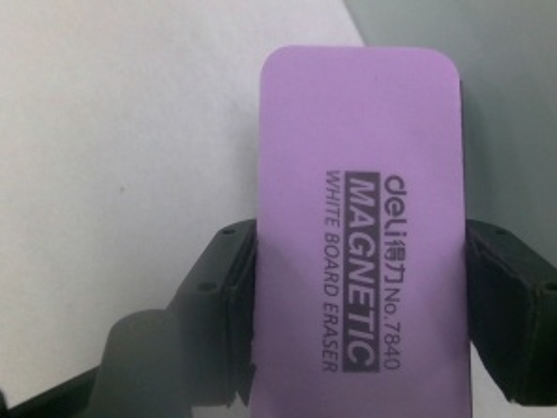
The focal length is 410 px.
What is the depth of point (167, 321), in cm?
6.7
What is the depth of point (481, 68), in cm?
11.4
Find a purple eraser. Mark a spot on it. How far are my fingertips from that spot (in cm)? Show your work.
Where the fingertips would meet: at (354, 248), depth ≈ 11.2 cm
Purple eraser: at (362, 338), depth ≈ 8.3 cm
Ahead = object depth - fingertip depth = 8.3 - 11.2 = -2.9 cm
Right of the fingertips ≈ 0.0 cm
Down from the fingertips ≈ 1.7 cm
Distance = sqrt(ahead^2 + right^2 + down^2) = sqrt((-2.9)^2 + 0.0^2 + 1.7^2) = 3.4 cm
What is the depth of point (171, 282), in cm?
13.1
